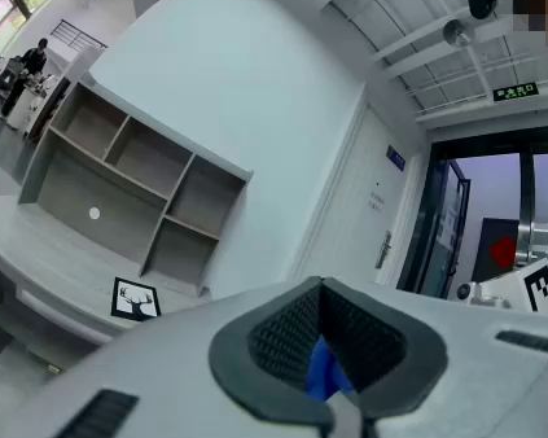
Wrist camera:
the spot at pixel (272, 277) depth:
1143 millimetres
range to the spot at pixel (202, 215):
954 millimetres
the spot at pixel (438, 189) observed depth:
1646 millimetres
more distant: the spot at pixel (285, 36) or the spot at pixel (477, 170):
the spot at pixel (477, 170)
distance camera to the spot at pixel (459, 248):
1775 millimetres
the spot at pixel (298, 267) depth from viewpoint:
1178 millimetres
